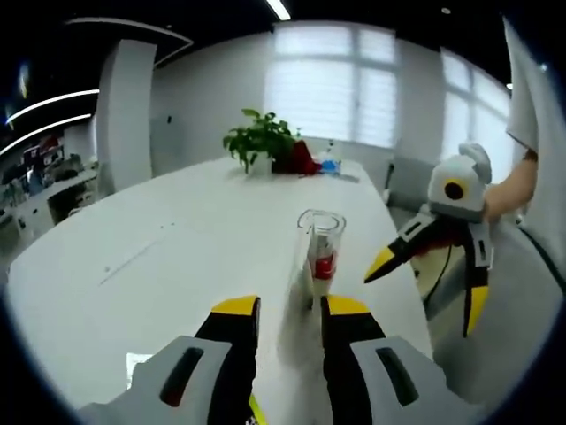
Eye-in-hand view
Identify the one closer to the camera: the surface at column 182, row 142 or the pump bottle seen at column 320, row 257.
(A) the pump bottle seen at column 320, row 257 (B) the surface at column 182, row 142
(A)
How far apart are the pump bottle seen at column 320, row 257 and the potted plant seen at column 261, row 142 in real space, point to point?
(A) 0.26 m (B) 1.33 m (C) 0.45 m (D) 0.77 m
(D)
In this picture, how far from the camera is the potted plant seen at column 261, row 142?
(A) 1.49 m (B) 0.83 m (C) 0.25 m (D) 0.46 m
(B)
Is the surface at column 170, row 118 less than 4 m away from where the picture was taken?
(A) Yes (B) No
(A)
